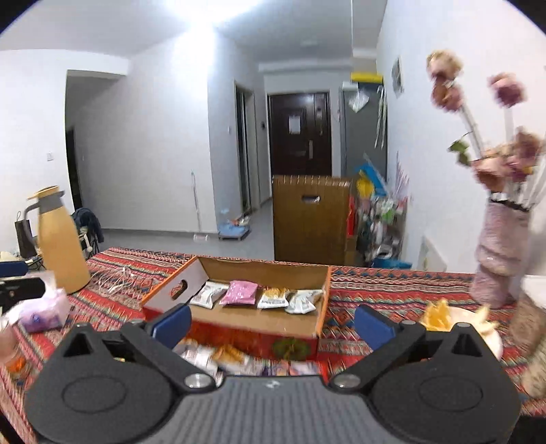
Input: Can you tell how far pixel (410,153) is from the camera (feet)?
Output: 5.3
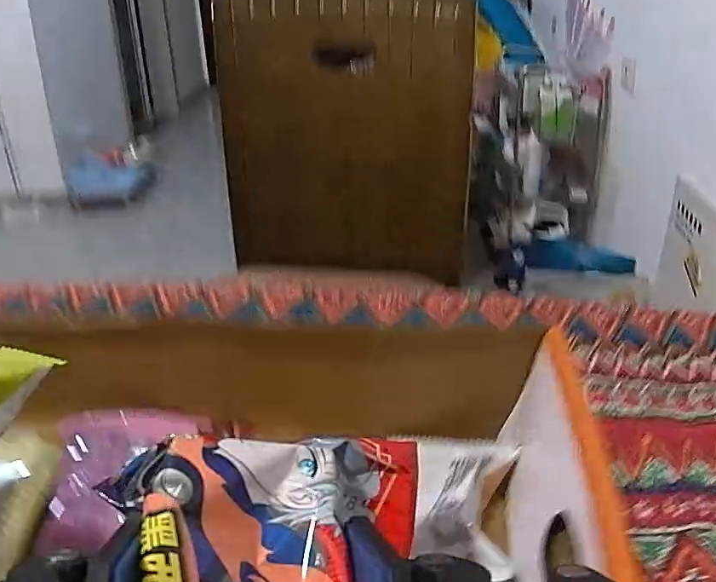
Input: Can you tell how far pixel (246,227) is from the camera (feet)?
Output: 3.2
